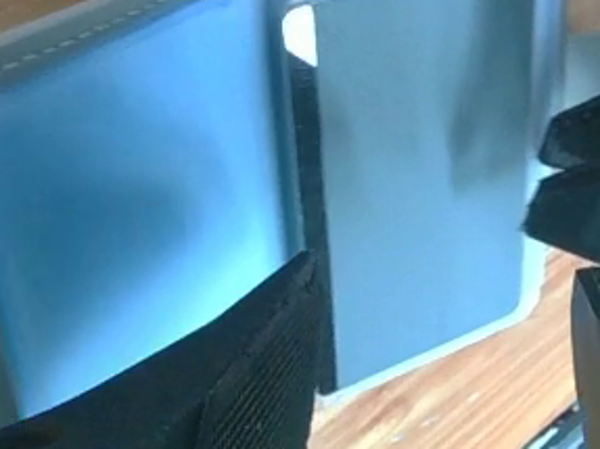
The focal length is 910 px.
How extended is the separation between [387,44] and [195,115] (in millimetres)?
38

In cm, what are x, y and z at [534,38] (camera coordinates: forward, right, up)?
(17.7, 4.8, 3.8)

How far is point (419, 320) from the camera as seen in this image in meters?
0.20

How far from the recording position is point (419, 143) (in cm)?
17.6

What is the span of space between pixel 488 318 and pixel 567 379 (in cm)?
9.5

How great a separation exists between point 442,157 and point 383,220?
17 mm

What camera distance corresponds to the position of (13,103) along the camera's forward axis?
0.429ft

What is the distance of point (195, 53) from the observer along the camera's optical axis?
0.14 metres

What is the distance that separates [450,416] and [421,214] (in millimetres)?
94

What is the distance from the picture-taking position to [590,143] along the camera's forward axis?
181 mm

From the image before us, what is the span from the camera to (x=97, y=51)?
0.14m

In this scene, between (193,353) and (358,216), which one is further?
(358,216)

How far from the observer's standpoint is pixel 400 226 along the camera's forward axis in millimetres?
183

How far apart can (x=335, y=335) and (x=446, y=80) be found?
0.06 metres

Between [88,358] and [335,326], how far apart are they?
0.05m

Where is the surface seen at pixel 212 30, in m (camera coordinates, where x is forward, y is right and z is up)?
(0.145, -0.013, 0.031)

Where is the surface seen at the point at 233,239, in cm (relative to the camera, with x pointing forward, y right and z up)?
(16.5, -1.1, -0.2)

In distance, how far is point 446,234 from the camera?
0.19 m

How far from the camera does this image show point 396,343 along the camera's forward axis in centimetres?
19.9
